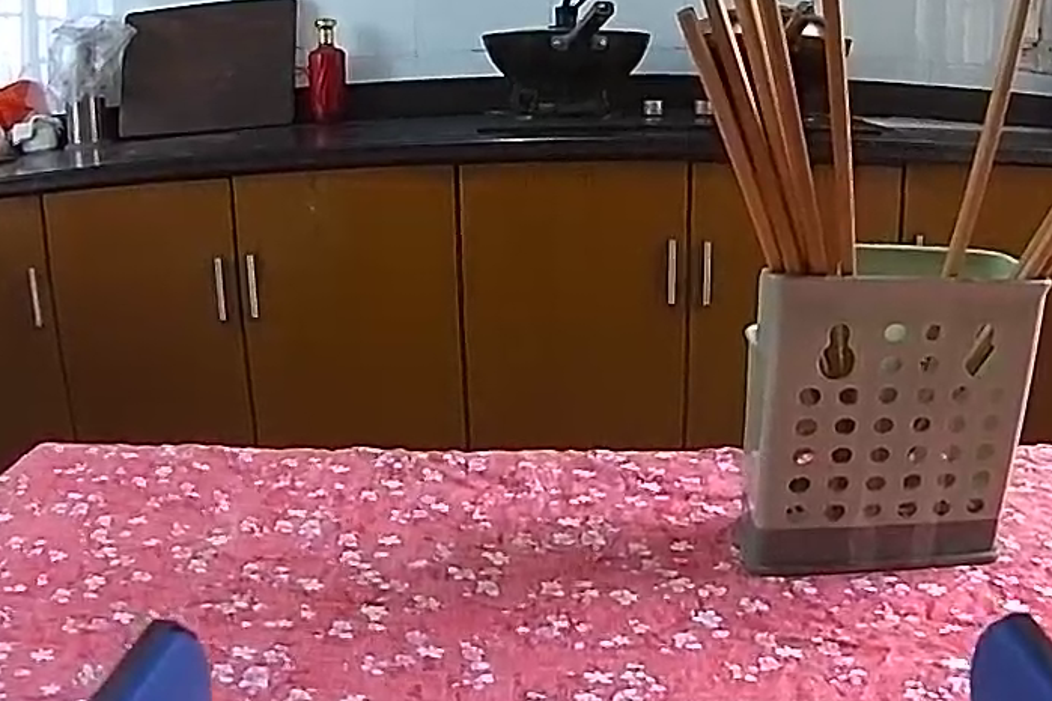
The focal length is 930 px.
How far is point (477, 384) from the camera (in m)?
1.60
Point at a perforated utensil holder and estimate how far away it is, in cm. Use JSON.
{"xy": [885, 379], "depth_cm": 40.0}
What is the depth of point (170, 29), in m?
1.85
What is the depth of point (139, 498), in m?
0.49
